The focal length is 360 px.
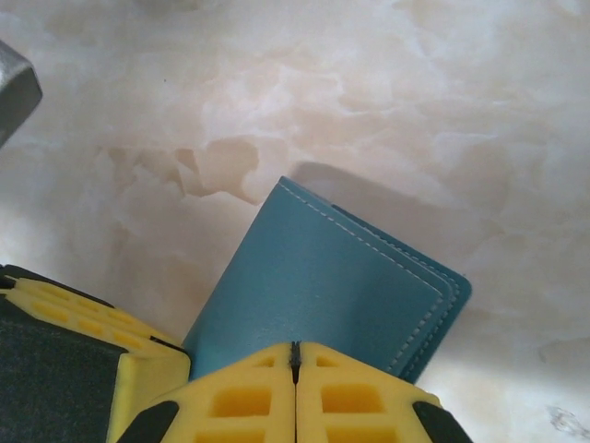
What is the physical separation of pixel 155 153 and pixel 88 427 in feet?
0.370

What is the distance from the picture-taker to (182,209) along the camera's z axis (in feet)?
0.531

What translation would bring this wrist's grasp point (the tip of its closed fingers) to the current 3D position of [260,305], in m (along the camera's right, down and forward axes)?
(-0.013, -0.007, 0.038)

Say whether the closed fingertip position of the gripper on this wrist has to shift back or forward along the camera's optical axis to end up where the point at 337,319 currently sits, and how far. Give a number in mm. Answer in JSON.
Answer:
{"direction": "forward", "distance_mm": 22}

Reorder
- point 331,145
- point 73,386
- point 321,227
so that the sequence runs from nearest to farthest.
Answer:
point 73,386
point 321,227
point 331,145

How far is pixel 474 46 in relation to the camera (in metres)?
0.135

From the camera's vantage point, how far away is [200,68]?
0.163m

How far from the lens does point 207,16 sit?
16.3 centimetres

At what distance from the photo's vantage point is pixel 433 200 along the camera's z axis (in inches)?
5.36

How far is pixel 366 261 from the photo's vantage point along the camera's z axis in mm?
115

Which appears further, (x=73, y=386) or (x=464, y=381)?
(x=464, y=381)

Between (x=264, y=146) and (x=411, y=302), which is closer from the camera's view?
(x=411, y=302)

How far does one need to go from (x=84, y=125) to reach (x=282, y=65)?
0.103 m

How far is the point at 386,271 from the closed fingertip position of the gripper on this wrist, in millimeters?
39

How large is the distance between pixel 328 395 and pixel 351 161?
96mm

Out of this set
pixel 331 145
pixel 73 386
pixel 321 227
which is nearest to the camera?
pixel 73 386

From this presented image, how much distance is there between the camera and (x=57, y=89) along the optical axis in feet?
0.597

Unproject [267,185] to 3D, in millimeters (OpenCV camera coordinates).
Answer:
(-11, -17, 153)

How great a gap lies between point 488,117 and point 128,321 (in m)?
0.155

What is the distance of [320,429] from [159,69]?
16.7 cm

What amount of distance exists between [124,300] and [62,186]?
2.61 inches

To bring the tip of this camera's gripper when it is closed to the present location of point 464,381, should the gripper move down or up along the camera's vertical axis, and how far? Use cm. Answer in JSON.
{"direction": "down", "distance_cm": 2.2}

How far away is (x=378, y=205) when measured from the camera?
0.463 ft

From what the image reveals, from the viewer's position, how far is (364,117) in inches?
5.66

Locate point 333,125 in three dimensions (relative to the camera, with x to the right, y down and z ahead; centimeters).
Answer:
(1.5, -4.1, 14.7)

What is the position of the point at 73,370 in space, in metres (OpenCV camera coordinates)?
(-0.057, 0.037, 0.092)

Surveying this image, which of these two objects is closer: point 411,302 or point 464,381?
point 411,302
